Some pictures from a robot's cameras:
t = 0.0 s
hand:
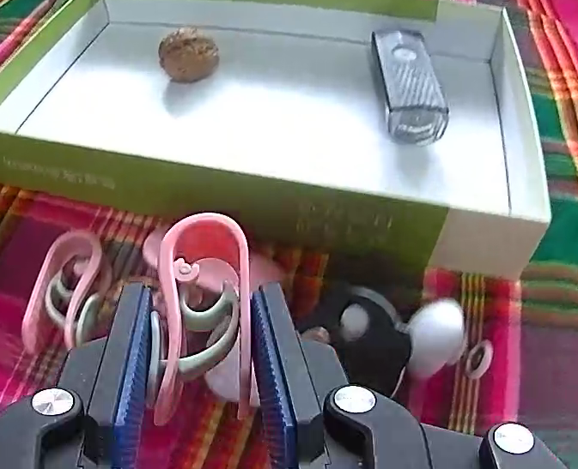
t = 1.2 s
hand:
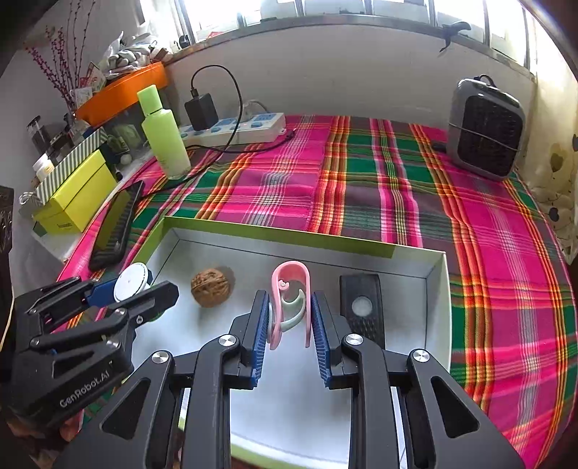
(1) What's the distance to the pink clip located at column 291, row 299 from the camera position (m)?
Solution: 0.116 metres
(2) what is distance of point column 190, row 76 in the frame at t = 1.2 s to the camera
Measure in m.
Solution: 0.417 metres
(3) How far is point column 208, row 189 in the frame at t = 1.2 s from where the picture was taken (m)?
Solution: 0.266 metres
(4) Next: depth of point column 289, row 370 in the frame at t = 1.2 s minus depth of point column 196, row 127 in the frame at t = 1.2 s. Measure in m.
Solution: -0.230 metres
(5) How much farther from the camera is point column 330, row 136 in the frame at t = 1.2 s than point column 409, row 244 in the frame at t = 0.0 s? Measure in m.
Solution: 0.129 metres
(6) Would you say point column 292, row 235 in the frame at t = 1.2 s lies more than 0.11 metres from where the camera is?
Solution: Yes
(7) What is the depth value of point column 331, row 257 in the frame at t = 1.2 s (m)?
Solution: 0.163 metres
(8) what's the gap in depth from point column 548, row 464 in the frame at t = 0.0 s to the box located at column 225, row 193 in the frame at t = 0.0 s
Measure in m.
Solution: 0.116 metres
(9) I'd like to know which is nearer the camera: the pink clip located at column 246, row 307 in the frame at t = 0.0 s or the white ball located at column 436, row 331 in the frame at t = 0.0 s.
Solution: The pink clip
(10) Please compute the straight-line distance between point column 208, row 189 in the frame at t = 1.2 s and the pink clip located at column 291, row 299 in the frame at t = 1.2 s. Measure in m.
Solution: 0.206 metres
